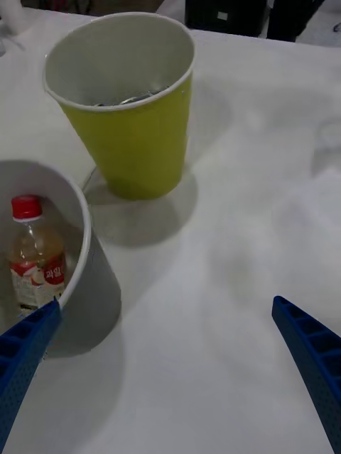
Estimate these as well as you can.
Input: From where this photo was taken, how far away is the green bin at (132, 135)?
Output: 36.4 centimetres
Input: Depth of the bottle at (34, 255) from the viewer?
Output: 33.8 centimetres
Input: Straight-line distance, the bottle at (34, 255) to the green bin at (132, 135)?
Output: 19.5 centimetres
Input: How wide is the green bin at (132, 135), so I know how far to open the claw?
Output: 18.0 centimetres
